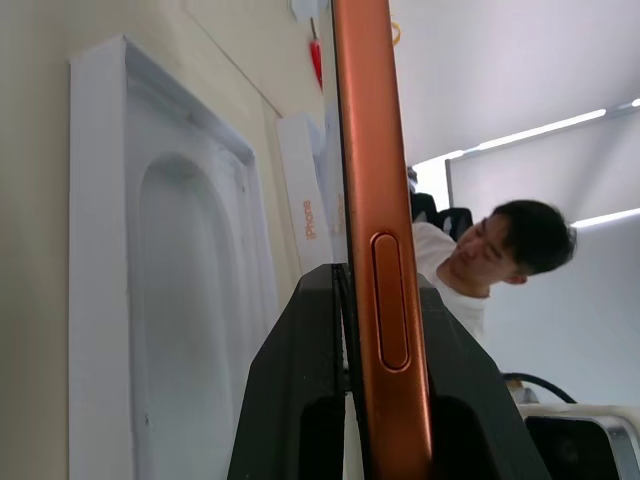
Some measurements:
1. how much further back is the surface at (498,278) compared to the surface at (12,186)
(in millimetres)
811 mm
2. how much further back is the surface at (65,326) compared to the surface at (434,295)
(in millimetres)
25 mm
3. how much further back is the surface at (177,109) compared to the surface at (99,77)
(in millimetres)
54 mm
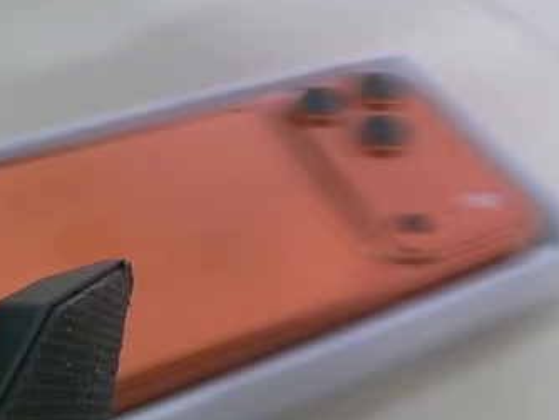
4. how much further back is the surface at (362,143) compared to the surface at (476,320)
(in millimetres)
24 mm
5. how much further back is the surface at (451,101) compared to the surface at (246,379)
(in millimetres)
92 mm
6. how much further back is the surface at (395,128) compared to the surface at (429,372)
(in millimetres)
37 mm
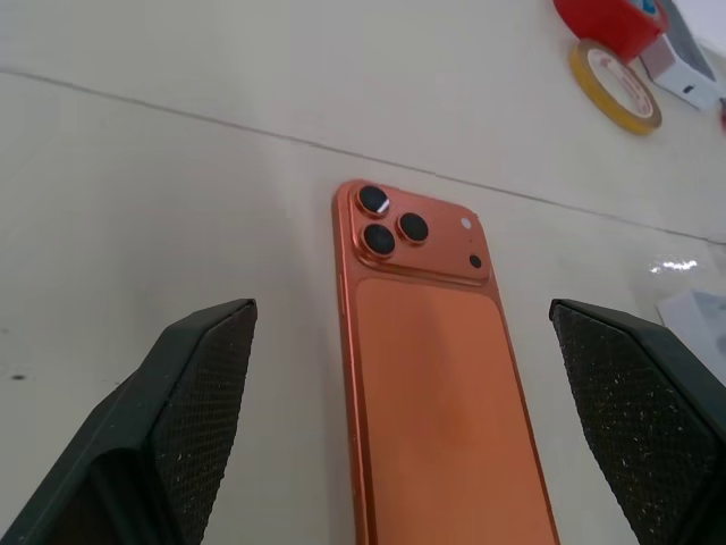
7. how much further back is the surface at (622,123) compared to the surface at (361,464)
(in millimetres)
253 mm
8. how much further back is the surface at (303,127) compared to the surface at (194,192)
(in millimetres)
42 mm
